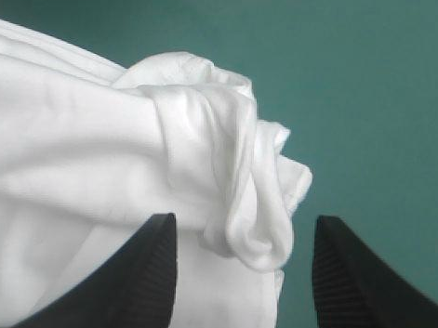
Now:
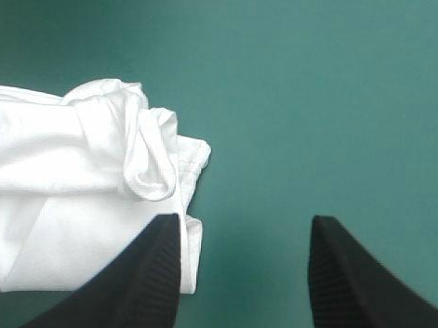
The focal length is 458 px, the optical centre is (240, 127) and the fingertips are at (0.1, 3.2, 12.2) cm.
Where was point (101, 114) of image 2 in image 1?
[191, 118]
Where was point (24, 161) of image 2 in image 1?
[69, 165]
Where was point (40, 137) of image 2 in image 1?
[99, 141]
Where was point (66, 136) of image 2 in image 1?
[139, 141]
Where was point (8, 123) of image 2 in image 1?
[54, 107]
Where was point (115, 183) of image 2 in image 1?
[200, 224]
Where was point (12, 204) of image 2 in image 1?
[38, 220]
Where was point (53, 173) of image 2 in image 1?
[112, 192]
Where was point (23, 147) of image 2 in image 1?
[72, 146]
